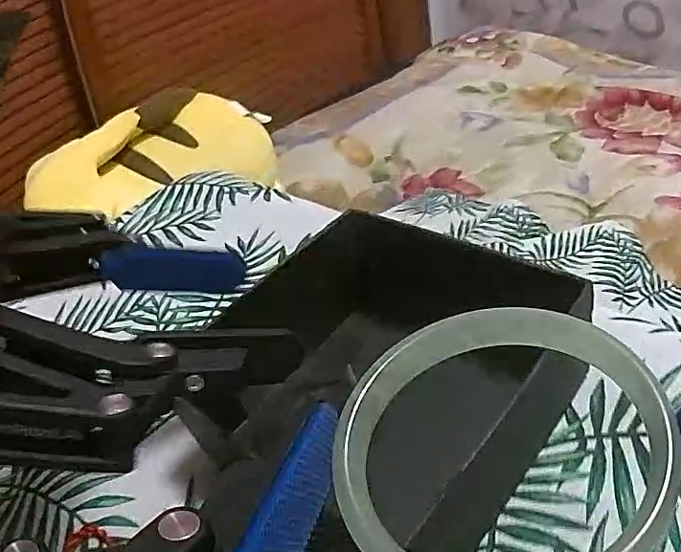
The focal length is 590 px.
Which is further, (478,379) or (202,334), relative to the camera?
(478,379)

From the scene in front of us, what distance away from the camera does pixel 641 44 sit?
175.4cm

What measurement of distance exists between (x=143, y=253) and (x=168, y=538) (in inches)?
6.22

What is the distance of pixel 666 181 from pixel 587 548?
0.807m

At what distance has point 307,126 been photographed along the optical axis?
105.2cm

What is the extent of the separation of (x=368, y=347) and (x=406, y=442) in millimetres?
61

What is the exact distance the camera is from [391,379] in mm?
130

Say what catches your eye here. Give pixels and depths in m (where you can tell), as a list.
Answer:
- pale green jade bangle (366,476)
- box (414,276): 0.277 m

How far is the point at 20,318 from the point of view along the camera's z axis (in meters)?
0.151

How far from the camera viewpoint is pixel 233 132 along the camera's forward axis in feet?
2.538

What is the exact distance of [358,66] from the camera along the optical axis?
4.436 ft

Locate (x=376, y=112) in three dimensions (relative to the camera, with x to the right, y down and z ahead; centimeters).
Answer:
(6.1, -30.4, 107.9)

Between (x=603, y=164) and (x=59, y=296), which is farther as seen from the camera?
(x=603, y=164)

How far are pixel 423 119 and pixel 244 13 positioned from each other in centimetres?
41.5

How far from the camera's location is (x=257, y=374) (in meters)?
0.185

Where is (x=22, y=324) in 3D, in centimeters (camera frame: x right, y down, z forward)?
(-9.1, 1.4, 14.8)

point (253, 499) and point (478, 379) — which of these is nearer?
point (253, 499)

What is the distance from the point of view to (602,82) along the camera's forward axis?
1136 mm
